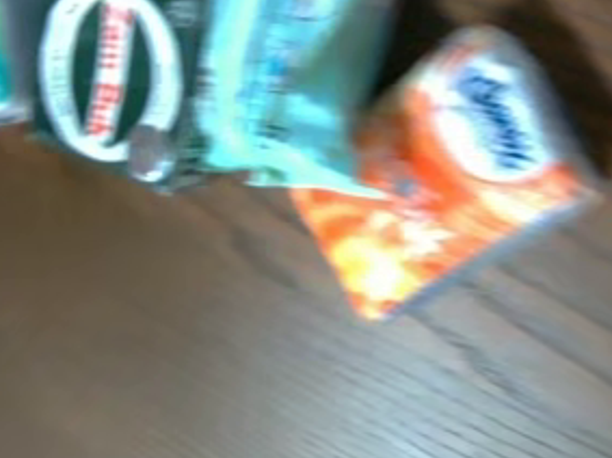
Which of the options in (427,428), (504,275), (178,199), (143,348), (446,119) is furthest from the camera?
(143,348)

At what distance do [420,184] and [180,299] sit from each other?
123 mm

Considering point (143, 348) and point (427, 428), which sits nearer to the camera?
point (427, 428)

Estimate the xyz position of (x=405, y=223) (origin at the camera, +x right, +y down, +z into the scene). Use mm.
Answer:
(27, -1, 182)

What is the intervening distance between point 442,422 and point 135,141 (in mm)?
134

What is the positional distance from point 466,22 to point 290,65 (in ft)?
0.190

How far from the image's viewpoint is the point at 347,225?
0.636 ft

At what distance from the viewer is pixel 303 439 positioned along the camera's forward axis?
251 millimetres

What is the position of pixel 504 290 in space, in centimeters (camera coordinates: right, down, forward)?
(6.0, 1.9, 20.5)

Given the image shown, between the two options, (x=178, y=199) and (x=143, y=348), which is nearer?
(x=178, y=199)

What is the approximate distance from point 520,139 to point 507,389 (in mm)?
85

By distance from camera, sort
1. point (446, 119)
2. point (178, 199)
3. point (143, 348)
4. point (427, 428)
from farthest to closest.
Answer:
1. point (143, 348)
2. point (178, 199)
3. point (427, 428)
4. point (446, 119)

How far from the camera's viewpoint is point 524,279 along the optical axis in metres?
0.202

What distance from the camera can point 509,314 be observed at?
206 mm

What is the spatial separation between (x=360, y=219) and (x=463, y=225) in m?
0.029

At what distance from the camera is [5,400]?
0.329 meters

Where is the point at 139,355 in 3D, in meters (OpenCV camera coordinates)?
(-0.064, 0.050, 0.283)

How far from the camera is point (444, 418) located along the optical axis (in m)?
0.222

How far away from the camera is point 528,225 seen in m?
0.171

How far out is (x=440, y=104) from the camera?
17.5cm

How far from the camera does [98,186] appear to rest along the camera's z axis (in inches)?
10.94

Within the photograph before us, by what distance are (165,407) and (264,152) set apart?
0.139m

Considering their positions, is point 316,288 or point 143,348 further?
point 143,348
